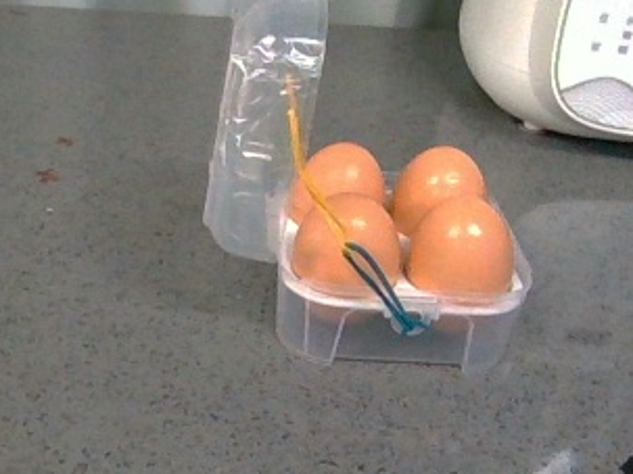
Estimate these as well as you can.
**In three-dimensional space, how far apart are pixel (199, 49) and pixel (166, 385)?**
~44.2 cm

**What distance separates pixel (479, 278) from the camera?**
It's roughly 32.4 cm from the lens.

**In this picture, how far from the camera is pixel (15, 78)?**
Somewhere near 58.9 cm.

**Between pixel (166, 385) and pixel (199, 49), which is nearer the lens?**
Looks like pixel (166, 385).

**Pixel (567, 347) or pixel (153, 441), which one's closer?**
Pixel (153, 441) is in front.

